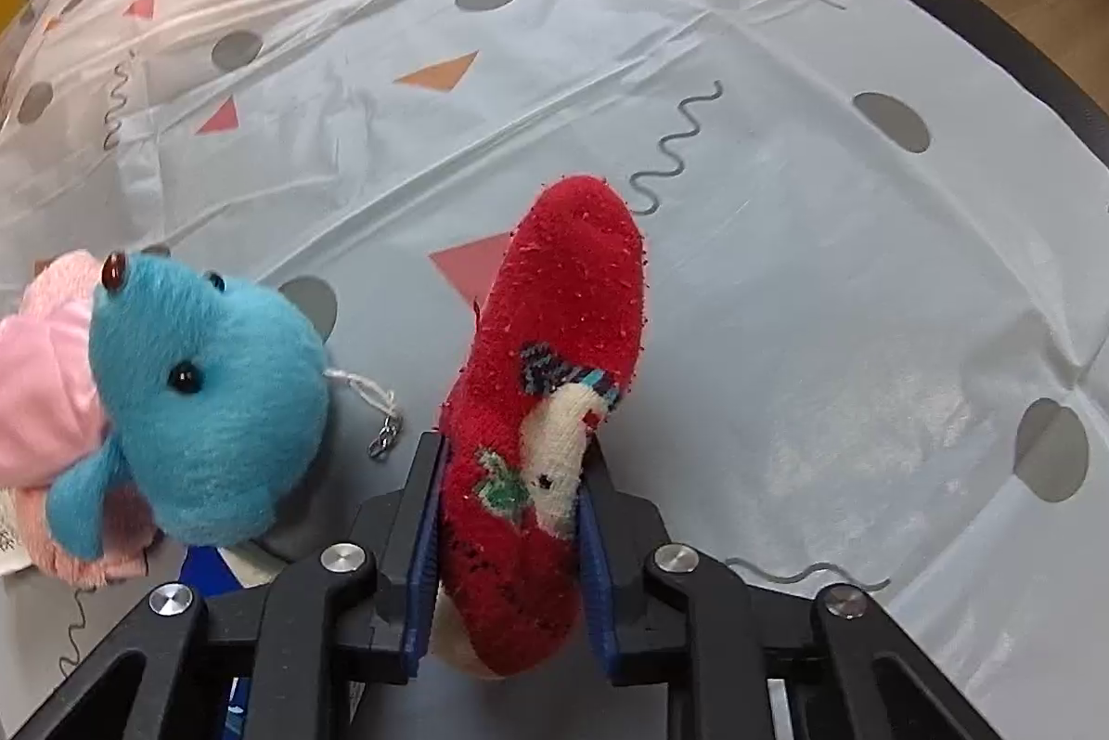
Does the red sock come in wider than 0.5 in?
Yes

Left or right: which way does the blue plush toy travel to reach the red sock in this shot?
Right

